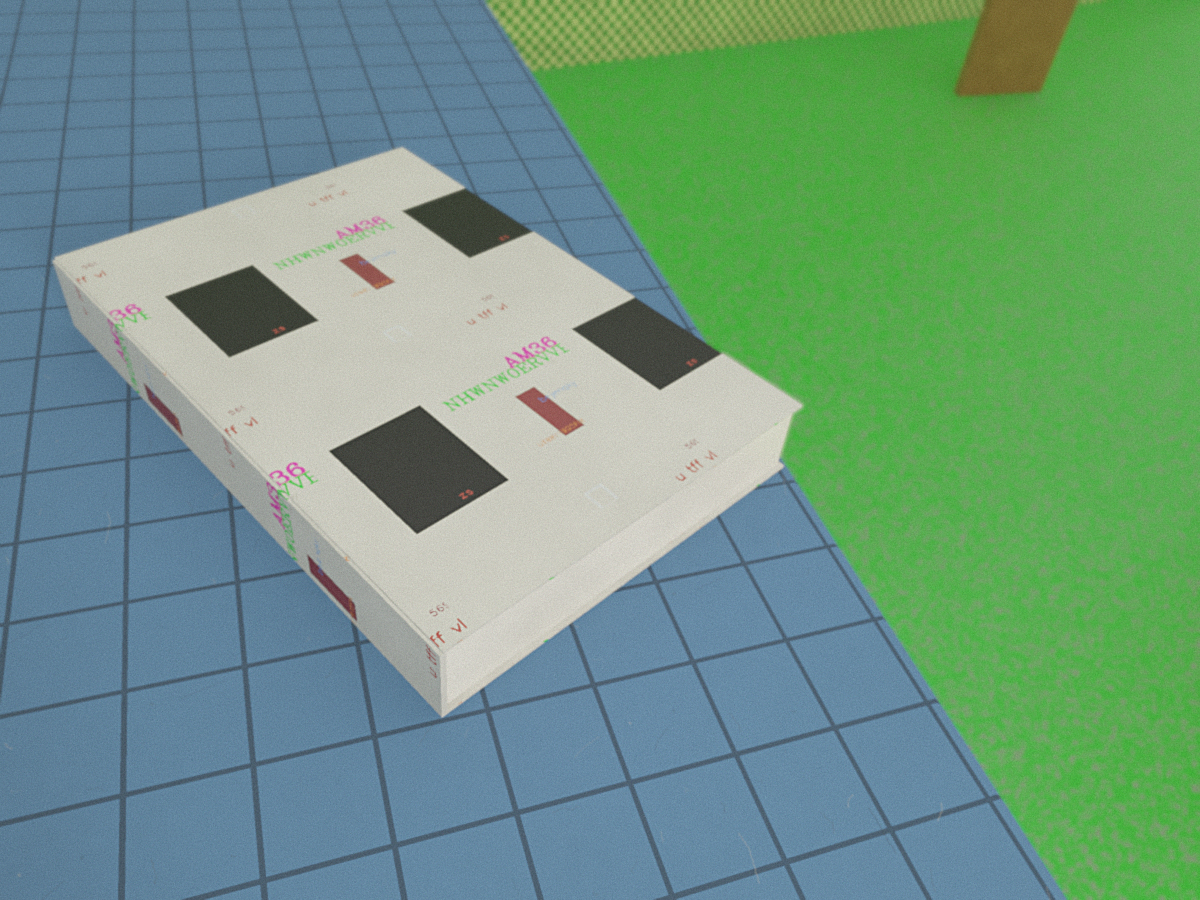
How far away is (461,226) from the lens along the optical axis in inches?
16.03

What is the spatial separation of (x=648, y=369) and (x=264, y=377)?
13.1cm

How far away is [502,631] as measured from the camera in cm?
27.7

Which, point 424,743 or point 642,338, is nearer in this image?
point 424,743

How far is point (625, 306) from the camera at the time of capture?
37.6 centimetres

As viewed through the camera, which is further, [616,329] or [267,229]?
[267,229]

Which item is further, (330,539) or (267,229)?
(267,229)

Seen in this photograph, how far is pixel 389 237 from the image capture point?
0.396m

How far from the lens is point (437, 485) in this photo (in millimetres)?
298

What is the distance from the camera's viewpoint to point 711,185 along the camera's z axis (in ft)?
7.612

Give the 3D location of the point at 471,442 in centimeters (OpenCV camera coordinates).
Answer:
(-4.1, -0.2, 31.3)

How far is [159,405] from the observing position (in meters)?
0.346

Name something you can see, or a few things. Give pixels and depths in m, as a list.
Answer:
- book (428, 405): 0.324 m

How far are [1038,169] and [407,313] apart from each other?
8.520 feet

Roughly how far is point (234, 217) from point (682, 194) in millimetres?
1974

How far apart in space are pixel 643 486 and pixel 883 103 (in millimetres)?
2772

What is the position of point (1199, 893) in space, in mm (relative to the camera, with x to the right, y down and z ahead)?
(709, 524, 1156)

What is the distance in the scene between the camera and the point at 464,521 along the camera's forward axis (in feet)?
0.946
